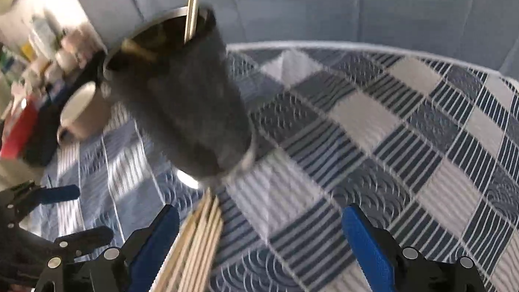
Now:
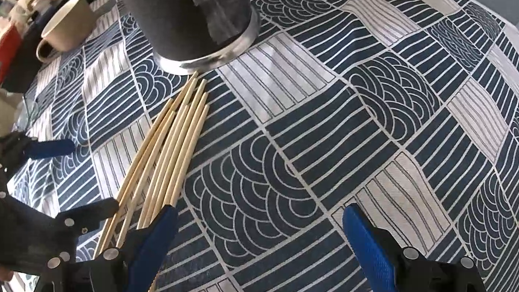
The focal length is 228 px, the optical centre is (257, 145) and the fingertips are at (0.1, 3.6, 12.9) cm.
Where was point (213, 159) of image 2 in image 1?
[229, 262]
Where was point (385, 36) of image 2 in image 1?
[366, 141]
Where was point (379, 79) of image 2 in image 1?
[357, 190]
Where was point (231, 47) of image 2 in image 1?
[237, 165]
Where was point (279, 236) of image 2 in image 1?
out of view
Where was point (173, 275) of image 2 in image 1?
out of view
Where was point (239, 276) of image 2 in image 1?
out of view
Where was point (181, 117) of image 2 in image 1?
[202, 229]
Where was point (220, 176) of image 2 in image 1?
[235, 274]
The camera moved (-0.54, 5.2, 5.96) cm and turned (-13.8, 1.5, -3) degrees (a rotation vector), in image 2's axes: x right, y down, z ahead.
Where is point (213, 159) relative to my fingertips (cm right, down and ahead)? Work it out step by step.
In image 1: (229, 262)
Lens distortion: too large to triangulate
Depth by eye ≈ 16.1 cm
Right of the camera = (x - centre x) * depth / focal length = (213 - 257) * 16.1 / 228 = -3.1 cm
Down from the camera = (y - centre y) * depth / focal length = (159 - 145) * 16.1 / 228 = 1.0 cm
Offset = (right, down, depth) - fingertips = (-3.1, 1.0, 16.1) - (0.1, 3.6, 12.9) = (-3.2, -2.6, 3.2) cm
Would the fingertips close on that exact spot? no
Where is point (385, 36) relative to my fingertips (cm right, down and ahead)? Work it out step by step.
In image 1: (366, 141)
Lens distortion: too large to triangulate
Depth by eye ≈ 18.3 cm
Right of the camera ≈ 12.9 cm
Down from the camera ≈ -11.0 cm
Offset = (right, down, depth) - fingertips = (12.9, -11.0, 18.3) - (0.1, 3.6, 12.9) = (12.8, -14.6, 5.4) cm
Would the fingertips close on that exact spot? no
